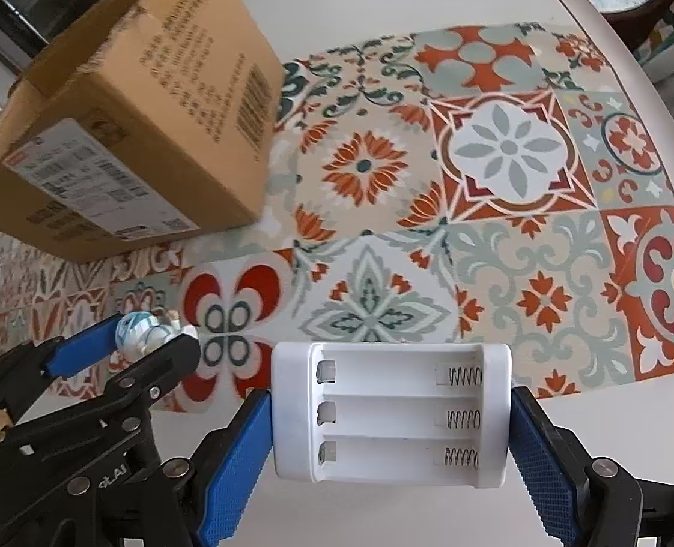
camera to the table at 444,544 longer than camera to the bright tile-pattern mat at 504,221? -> Nope
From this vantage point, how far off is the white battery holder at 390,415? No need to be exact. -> 11cm
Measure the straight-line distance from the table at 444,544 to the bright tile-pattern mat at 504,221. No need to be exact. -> 17cm
